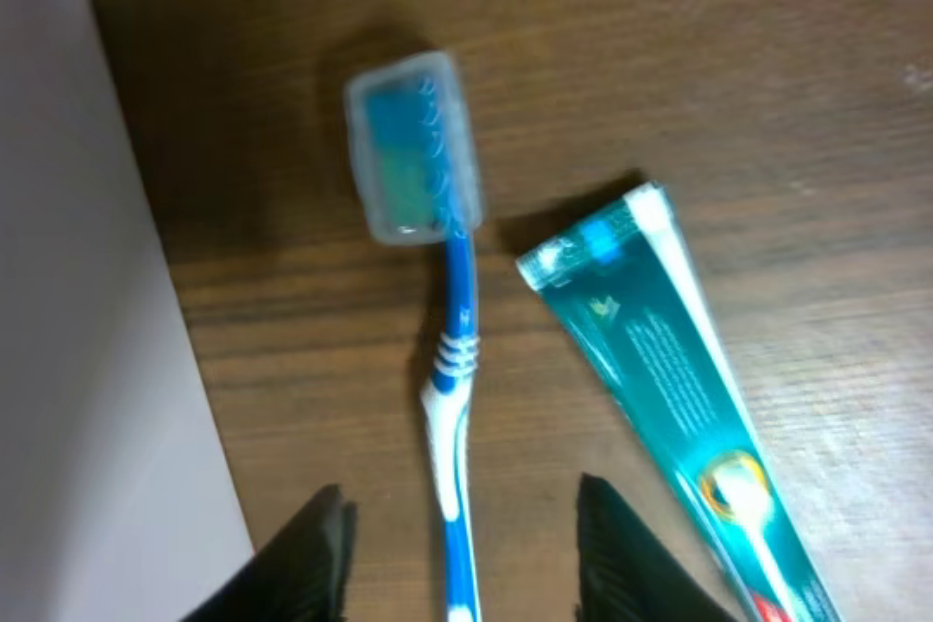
Q: A box must be placed so both the teal toothpaste tube at pixel (609, 273) and the toothbrush at pixel (448, 391) are to its left in the image. Which one should it sit just beside, the teal toothpaste tube at pixel (609, 273) or the toothbrush at pixel (448, 391)?
A: The teal toothpaste tube
Q: Numbering the items starting from the image's right edge, which gets number 1, the toothbrush at pixel (448, 391) or the teal toothpaste tube at pixel (609, 273)?
A: The teal toothpaste tube
Q: Going from the bottom of the image toward the top, which do you get to later: the teal toothpaste tube at pixel (609, 273) or the toothbrush at pixel (448, 391)?
A: The teal toothpaste tube
